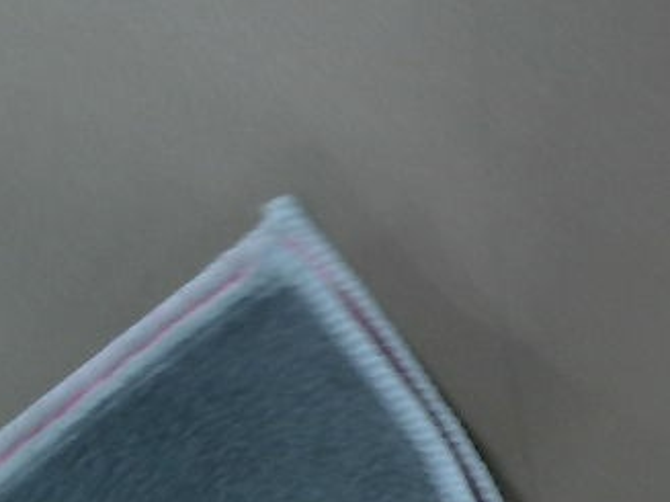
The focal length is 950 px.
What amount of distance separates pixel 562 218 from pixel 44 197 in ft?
0.383

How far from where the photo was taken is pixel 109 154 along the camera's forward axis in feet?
0.713

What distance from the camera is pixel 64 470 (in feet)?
0.704

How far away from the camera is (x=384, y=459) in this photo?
20.0 cm

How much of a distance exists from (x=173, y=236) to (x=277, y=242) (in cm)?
2.4

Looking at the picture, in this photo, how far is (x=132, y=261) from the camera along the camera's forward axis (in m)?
0.217

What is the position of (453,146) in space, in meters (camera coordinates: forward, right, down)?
(0.196, 0.025, -0.022)

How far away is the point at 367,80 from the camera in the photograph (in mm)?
200

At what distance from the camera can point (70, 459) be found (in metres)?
0.215

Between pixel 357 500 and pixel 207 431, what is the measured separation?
1.41 inches

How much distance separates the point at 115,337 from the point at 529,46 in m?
0.112

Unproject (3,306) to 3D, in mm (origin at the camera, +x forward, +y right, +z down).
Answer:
(226, -76, 13)

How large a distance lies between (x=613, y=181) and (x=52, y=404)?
0.134 metres

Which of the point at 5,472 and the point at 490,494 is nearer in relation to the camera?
the point at 490,494

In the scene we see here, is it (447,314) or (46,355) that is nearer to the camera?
(447,314)

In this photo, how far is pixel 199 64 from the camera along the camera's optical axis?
8.28 inches

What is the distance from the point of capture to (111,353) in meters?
0.218

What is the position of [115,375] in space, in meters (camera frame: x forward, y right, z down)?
(0.216, -0.048, 0.028)

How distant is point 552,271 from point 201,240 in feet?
0.252

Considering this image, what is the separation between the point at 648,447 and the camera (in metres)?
0.189

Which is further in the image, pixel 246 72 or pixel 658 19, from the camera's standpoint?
pixel 246 72
